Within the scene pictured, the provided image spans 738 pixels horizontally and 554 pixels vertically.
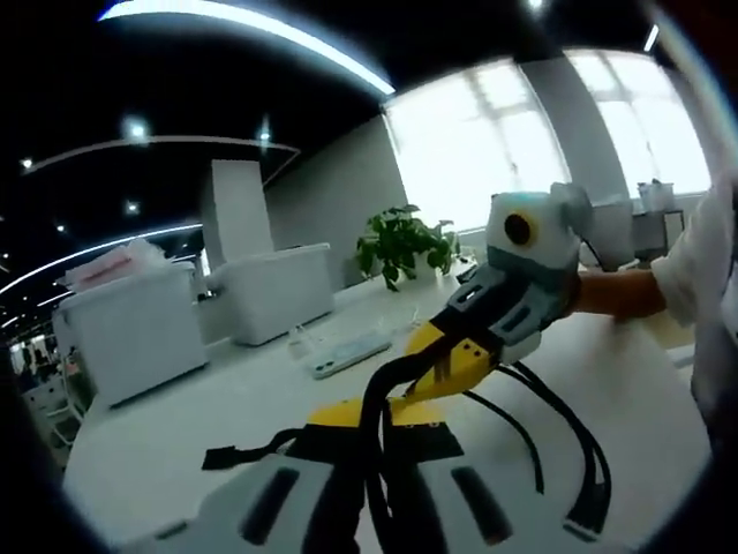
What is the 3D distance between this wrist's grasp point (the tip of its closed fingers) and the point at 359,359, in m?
0.271

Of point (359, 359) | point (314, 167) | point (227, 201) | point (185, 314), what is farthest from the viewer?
point (314, 167)

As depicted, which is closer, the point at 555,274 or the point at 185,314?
the point at 555,274

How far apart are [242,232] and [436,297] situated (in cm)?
269.9

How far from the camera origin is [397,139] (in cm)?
256.9

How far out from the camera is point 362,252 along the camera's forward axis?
968 mm

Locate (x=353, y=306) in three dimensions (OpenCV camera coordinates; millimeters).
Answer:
(-85, 90, 864)

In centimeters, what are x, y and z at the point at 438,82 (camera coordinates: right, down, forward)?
(72.3, -233.1, 207.6)

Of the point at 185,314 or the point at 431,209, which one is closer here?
the point at 185,314

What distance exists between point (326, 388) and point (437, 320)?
222 mm

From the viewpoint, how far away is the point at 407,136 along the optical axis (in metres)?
2.496

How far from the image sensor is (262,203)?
2.857 m

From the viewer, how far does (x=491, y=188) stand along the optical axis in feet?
7.039

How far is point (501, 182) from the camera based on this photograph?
6.812 ft

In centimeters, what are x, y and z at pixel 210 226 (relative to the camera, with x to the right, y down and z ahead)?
(-211.0, -69.0, 249.7)

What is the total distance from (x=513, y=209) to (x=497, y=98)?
2785 millimetres

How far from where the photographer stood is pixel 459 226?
2427 millimetres

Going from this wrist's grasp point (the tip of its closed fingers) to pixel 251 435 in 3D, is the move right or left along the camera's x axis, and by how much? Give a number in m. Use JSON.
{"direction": "left", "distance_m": 0.148}

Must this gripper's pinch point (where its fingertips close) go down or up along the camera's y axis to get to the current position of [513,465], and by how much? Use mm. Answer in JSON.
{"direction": "down", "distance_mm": 83}

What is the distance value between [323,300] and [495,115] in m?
2.530

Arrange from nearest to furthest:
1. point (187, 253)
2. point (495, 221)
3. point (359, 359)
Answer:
point (495, 221), point (359, 359), point (187, 253)

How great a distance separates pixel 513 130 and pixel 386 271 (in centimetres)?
218.2

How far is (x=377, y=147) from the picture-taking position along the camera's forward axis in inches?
106.47

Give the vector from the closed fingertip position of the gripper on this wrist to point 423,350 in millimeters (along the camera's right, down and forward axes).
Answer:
(33, -5, 30)

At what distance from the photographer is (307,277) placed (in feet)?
2.518

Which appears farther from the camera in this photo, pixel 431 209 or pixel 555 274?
pixel 431 209

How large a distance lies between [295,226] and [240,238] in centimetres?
131.6
